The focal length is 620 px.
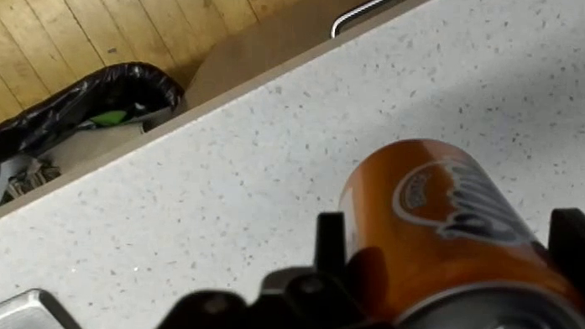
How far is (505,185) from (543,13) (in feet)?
0.317

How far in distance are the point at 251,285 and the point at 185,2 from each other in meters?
0.856

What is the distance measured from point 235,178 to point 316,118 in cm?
5.5

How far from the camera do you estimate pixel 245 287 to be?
35.7 centimetres

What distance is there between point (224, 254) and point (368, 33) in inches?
5.71

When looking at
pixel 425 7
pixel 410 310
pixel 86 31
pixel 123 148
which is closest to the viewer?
pixel 410 310

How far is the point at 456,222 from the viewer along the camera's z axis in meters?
0.147

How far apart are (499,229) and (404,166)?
45 millimetres

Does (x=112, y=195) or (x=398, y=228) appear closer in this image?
(x=398, y=228)

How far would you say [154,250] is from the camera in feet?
1.137

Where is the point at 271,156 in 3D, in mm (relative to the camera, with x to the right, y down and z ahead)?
(-11, -4, 333)

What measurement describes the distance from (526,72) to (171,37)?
898 millimetres

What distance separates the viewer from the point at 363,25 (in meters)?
0.324

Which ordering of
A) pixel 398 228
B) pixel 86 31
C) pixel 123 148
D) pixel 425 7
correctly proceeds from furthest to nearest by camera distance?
pixel 86 31, pixel 123 148, pixel 425 7, pixel 398 228

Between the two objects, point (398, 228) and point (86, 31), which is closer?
point (398, 228)

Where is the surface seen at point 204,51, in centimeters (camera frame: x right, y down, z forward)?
(-15.9, -20.5, 114.5)

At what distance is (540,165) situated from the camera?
0.342 meters

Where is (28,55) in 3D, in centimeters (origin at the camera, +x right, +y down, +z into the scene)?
(-46.7, -19.2, 114.0)

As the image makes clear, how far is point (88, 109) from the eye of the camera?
0.702 m

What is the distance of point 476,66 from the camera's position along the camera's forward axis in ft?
1.060

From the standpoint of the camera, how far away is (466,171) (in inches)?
7.06

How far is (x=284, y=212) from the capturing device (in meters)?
0.344
